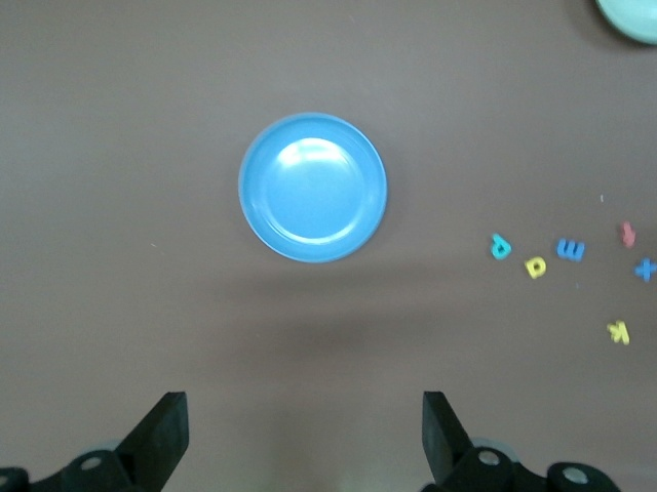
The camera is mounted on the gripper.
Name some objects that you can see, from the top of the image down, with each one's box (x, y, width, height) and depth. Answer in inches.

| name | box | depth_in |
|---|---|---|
| blue plate | [239, 113, 148, 149] | 21.6 |
| blue letter | [491, 234, 21, 26] | 22.1 |
| blue letter | [556, 239, 29, 23] | 21.9 |
| yellow letter | [525, 256, 21, 23] | 22.2 |
| yellow letter | [608, 320, 21, 25] | 22.8 |

